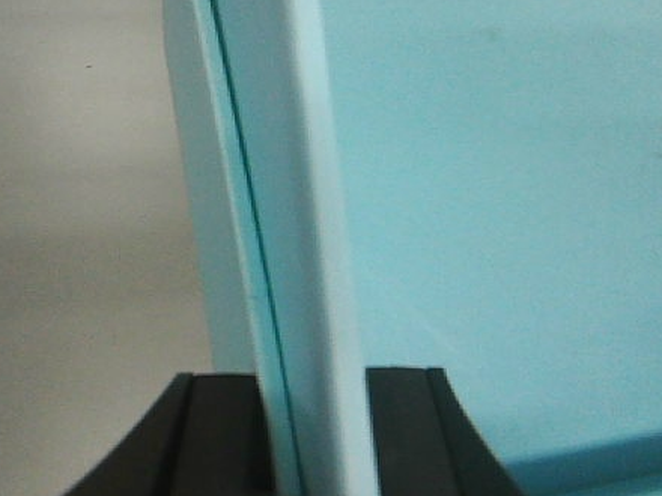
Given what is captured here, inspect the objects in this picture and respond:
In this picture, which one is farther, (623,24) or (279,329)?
(623,24)

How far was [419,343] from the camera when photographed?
0.638 ft

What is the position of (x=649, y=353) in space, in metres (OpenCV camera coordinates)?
(0.087, 0.029, 0.212)

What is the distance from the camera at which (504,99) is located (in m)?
0.201

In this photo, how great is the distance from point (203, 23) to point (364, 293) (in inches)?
3.64

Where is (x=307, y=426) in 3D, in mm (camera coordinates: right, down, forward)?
(-3, 21, 90)

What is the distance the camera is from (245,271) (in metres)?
0.115

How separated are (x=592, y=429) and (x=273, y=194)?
140 mm

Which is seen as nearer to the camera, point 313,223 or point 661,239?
point 313,223

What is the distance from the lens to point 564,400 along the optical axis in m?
0.204

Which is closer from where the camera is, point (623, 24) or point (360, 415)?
point (360, 415)

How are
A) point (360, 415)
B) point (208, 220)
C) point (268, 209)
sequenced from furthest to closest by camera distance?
point (208, 220) → point (268, 209) → point (360, 415)

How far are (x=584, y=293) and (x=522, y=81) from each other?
0.060 metres

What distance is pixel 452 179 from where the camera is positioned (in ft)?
0.648

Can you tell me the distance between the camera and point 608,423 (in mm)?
208

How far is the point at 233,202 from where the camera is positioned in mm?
119

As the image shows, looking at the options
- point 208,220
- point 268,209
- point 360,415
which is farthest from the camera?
point 208,220

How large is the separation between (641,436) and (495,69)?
108 millimetres

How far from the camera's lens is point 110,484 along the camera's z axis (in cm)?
7.9

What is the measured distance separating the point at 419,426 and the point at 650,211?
15.1 centimetres

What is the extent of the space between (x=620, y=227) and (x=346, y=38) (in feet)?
0.304

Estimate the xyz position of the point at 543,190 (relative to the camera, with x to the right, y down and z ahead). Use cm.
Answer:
(5.8, -1.6, 20.4)

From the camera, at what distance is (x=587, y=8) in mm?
210
